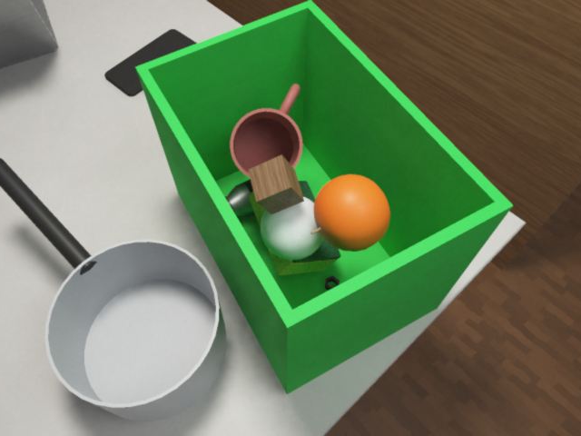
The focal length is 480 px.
the ball at (291,232) camera distance: 46.6 cm
3D distance between the pot at (127,319) and the mug at (267,135): 26.9 cm
depth to pixel (476,4): 90.0 cm
